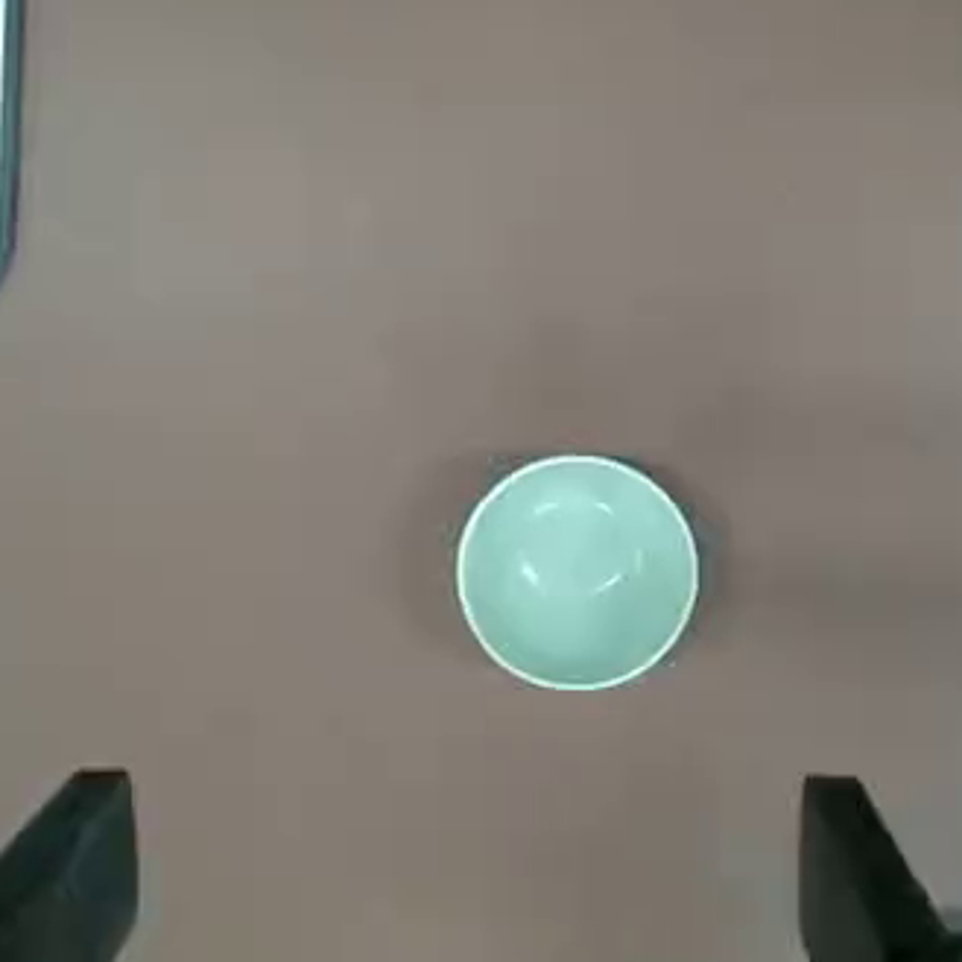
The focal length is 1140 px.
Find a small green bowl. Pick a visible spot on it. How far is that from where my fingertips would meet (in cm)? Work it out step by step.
Where the fingertips would meet: at (474, 794), depth ≈ 15.6 cm
Small green bowl: at (580, 568), depth ≈ 61.6 cm
Ahead = object depth − fingertip depth = 61.6 − 15.6 = 46.0 cm
Right of the fingertips ≈ 3.3 cm
Down from the fingertips ≈ 2.7 cm
Straight-line distance = √(ahead² + right² + down²) = √(46.0² + 3.3² + 2.7²) = 46.2 cm
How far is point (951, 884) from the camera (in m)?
0.638
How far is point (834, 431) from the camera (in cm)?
61.5
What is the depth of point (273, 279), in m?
0.614
